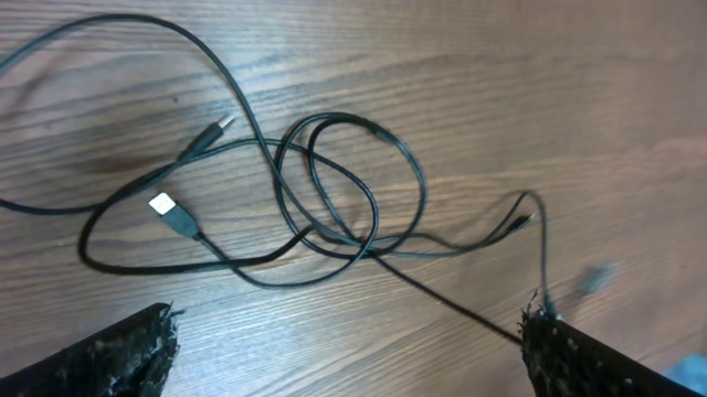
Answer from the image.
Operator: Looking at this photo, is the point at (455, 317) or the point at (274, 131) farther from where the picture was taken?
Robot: the point at (455, 317)
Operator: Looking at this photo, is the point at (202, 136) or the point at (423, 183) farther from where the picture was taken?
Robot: the point at (423, 183)
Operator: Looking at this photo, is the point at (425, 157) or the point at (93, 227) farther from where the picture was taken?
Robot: the point at (425, 157)
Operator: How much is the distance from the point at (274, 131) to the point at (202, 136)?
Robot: 0.05 meters
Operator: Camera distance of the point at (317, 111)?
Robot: 0.30 meters
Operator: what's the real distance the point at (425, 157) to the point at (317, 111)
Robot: 0.12 meters
